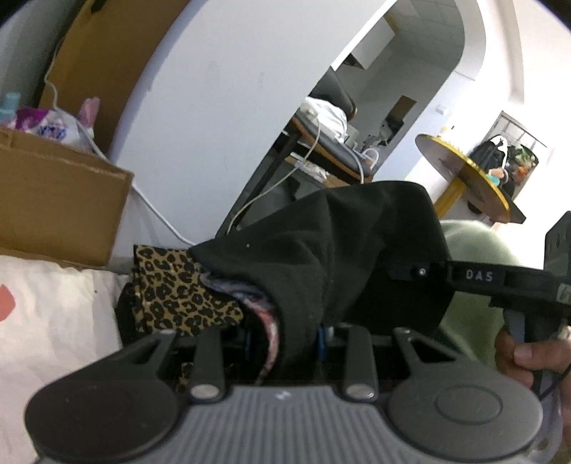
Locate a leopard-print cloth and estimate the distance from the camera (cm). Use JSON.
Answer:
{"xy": [171, 286], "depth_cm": 35.7}

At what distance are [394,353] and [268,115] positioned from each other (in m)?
0.381

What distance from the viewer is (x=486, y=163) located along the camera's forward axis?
68.73 inches

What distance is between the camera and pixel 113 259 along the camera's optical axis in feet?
1.332

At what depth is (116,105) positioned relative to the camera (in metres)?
0.450

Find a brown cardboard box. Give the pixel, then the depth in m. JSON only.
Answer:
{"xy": [61, 207], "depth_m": 0.290}

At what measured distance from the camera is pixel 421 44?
207.9cm

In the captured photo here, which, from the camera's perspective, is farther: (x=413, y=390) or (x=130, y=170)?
(x=130, y=170)

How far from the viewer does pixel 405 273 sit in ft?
0.708

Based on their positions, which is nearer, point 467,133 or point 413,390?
point 413,390

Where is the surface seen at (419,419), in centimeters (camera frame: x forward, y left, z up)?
(4.6, -3.0, -3.8)

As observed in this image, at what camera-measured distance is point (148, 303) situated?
0.305 meters

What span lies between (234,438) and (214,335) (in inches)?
1.90

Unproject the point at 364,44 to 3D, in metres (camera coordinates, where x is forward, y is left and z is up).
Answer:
(1.954, -0.761, 2.039)

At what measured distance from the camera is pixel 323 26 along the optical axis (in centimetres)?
28.3

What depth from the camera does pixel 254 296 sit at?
10.8 cm

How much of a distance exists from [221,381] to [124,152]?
13.86 inches

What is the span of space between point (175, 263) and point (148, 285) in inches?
2.99

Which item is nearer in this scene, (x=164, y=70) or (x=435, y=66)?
(x=164, y=70)
